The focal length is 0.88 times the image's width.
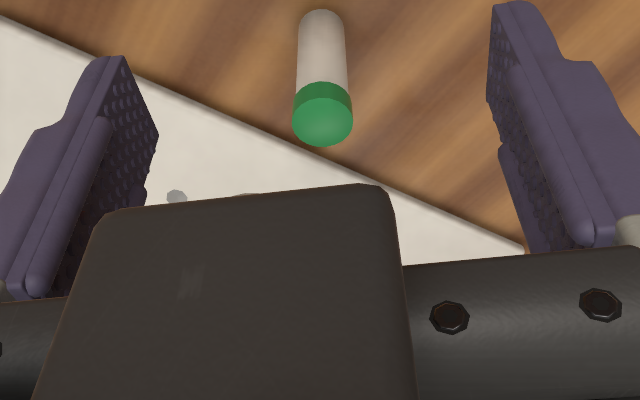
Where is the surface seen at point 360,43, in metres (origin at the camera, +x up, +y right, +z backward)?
(0.070, 0.018, -0.253)

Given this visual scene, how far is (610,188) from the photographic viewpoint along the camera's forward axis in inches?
3.61

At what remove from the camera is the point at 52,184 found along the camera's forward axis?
0.115 metres

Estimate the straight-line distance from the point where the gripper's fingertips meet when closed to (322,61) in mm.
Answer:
61

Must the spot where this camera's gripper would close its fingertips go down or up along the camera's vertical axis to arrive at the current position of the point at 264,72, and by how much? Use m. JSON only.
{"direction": "up", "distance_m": 0.025}

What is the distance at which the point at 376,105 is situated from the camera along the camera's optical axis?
0.277m

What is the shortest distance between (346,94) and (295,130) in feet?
0.073

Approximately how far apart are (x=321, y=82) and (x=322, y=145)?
0.076ft

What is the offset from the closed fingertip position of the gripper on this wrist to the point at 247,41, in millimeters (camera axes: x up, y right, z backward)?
(36, -30, -97)

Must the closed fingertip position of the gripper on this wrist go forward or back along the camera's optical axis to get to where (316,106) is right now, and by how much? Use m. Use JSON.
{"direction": "forward", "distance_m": 0.041}

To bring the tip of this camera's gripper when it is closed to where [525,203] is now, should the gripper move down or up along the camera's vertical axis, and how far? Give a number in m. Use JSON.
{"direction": "down", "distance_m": 0.035}

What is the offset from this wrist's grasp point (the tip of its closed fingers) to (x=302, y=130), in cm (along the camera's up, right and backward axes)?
(-0.9, -0.4, -4.8)

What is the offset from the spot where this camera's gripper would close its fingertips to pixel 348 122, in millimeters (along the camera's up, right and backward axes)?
(-7, 13, -46)

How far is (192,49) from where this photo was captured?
255 millimetres

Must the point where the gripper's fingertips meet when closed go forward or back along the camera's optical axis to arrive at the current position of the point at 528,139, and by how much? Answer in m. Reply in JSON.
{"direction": "back", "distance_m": 0.034}

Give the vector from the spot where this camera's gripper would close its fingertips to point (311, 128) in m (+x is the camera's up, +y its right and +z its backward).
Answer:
(-0.009, 0.000, -0.046)

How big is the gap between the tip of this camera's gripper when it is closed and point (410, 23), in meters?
0.109

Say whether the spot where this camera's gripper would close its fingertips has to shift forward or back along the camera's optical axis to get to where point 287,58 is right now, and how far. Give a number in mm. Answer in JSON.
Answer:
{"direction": "forward", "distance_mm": 104}

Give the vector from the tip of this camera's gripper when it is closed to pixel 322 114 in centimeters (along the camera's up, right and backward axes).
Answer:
(-0.4, 0.3, -4.2)

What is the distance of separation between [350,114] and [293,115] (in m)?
0.020
